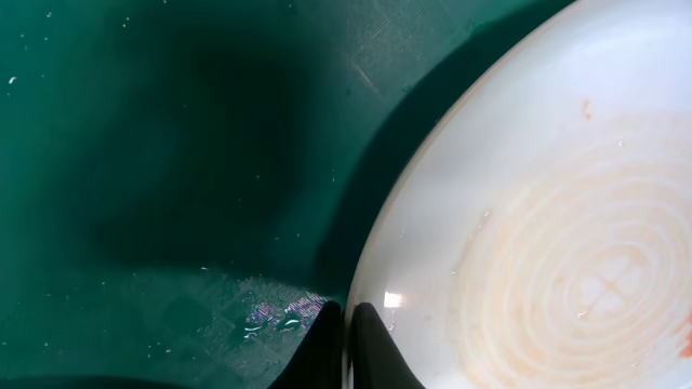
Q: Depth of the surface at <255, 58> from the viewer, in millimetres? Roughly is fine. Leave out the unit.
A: 81
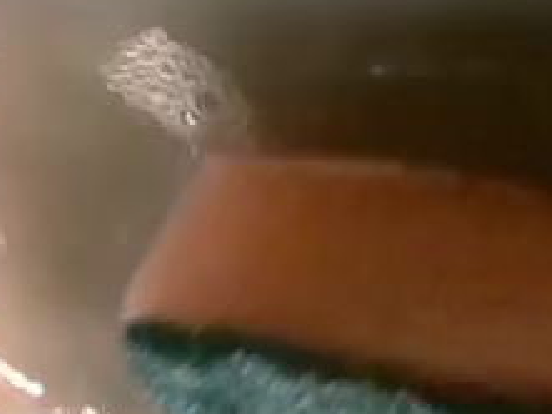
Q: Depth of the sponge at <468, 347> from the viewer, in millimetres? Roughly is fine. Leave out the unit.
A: 66
